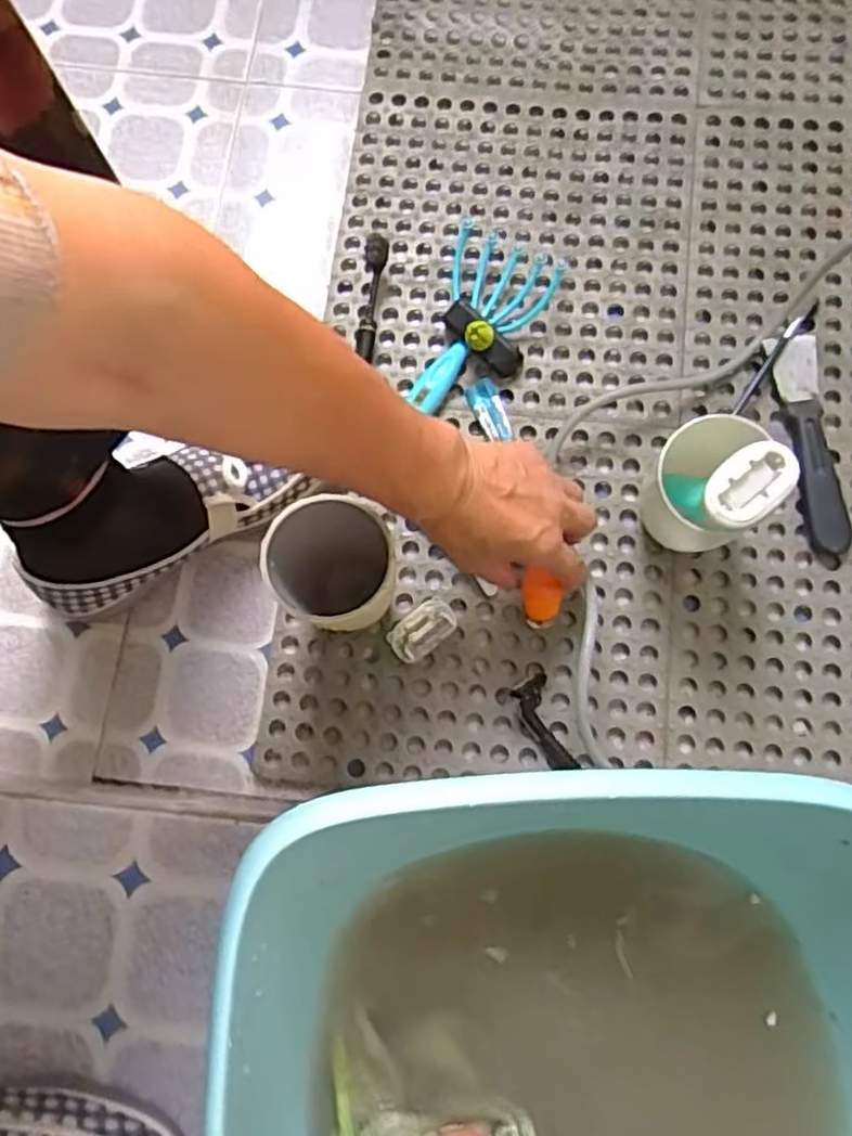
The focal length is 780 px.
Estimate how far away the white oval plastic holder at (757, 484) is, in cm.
45.0
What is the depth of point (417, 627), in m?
0.55
